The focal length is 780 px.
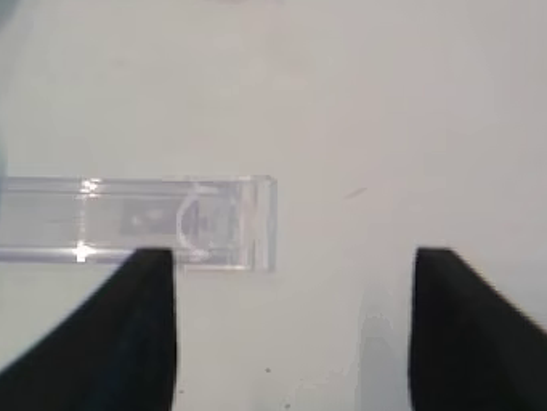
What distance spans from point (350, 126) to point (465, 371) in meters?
0.245

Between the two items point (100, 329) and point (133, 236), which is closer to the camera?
point (100, 329)

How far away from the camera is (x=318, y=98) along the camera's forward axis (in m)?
0.335

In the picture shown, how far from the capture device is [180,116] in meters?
0.333

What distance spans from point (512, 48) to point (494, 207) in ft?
0.242

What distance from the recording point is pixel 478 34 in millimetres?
342

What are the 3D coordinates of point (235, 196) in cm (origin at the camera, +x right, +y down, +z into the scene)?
(-1.6, -0.4, 32.4)

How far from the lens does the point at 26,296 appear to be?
31.6 cm

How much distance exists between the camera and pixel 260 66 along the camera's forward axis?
0.339m

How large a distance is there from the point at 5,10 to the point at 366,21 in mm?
161

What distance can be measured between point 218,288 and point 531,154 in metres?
0.142

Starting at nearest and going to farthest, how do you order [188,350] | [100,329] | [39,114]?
[100,329] < [188,350] < [39,114]

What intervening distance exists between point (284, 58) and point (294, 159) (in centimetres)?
4.7

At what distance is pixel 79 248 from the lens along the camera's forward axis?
0.320 m

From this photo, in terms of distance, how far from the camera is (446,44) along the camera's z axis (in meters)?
0.341

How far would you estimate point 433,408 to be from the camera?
4.31 inches

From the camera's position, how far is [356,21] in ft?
1.129

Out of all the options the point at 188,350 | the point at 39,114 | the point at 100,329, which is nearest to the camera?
the point at 100,329

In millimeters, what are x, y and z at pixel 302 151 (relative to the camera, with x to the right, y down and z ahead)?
(12, -23, 329)

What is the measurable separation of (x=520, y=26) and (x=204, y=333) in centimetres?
19.1

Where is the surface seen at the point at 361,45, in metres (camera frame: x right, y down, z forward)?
(0.039, -0.071, 0.341)

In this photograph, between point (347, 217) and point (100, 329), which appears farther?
point (347, 217)

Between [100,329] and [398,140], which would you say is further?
[398,140]
